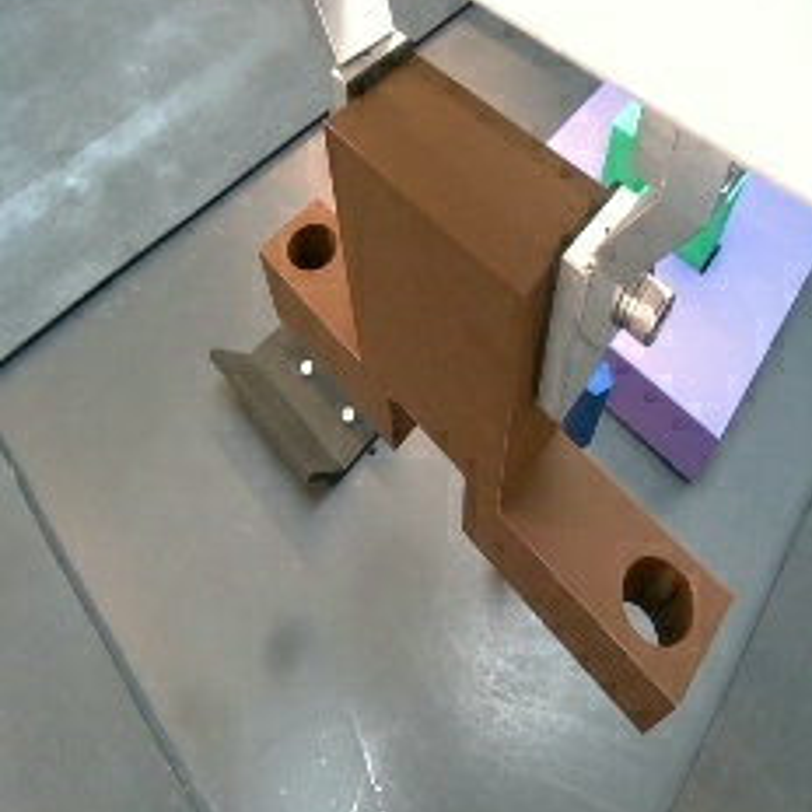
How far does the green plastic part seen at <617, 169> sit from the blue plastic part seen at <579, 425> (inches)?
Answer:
7.3
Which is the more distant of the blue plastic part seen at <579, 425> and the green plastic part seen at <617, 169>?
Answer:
green plastic part
